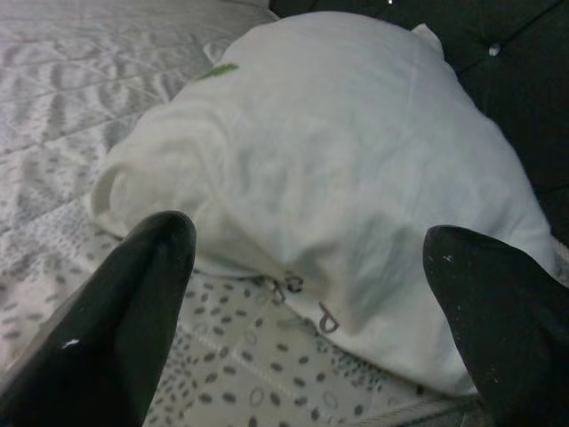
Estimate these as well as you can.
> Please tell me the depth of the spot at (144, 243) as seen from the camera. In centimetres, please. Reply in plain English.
It's about 7.6 centimetres away.
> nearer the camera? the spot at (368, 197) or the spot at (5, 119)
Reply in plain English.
The spot at (368, 197) is the nearer one.
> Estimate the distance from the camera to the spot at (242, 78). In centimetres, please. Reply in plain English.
29.2 centimetres.
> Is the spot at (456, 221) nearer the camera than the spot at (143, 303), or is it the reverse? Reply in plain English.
The spot at (143, 303), by the look of it.
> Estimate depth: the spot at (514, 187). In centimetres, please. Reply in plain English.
Roughly 23.7 centimetres from the viewpoint.
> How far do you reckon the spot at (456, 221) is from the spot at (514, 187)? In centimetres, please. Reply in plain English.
~5.5 centimetres
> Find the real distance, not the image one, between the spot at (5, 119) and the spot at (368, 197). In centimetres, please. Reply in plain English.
Estimated: 41.9 centimetres.
